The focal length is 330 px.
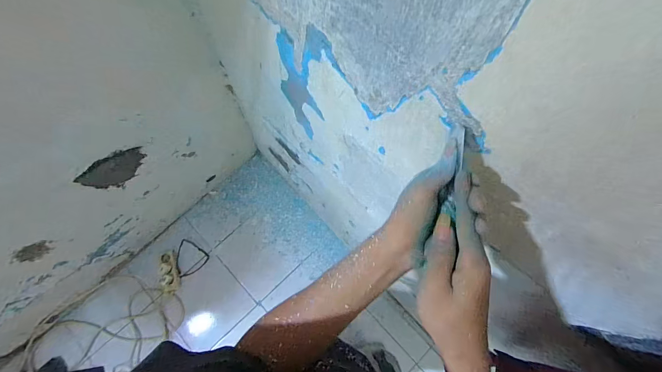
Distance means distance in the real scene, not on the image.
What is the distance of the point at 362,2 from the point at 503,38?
0.146m

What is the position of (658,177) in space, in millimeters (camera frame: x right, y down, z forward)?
(212, -6, 216)

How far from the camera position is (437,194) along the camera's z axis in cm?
32.7

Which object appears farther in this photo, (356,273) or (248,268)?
(248,268)

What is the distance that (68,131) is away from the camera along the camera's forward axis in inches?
28.42

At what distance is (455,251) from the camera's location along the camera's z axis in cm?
31.0

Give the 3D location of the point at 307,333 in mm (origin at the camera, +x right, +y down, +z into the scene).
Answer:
(-27, 167, 377)

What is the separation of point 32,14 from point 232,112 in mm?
632

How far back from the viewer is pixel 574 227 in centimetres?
30.3

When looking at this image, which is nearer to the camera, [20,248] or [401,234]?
[401,234]

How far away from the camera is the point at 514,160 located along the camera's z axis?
30.8 centimetres

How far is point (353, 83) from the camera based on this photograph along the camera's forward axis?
17.37 inches

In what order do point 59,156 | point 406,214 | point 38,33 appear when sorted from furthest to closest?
point 59,156 → point 38,33 → point 406,214

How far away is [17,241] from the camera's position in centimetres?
84.5

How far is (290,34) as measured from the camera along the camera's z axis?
49.1 centimetres

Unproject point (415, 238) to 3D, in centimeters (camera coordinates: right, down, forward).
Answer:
(8.6, 5.3, 33.8)

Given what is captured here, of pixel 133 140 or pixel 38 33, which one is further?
pixel 133 140

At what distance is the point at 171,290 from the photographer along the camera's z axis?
1367 mm

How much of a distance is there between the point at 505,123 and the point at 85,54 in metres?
0.767

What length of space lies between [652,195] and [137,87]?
0.958 meters

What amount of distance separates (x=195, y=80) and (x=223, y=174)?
1.903ft

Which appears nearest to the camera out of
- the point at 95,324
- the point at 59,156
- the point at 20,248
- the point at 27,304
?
the point at 59,156

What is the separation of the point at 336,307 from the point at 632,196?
0.275m
